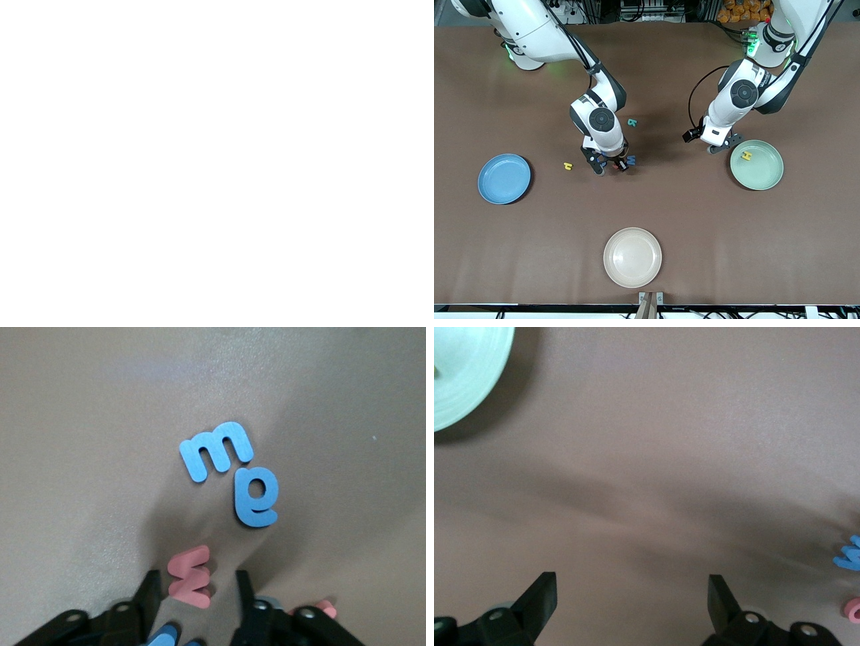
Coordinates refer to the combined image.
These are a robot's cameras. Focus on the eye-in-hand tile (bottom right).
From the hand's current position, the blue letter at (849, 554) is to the right.
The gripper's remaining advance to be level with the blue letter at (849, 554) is 112 millimeters.
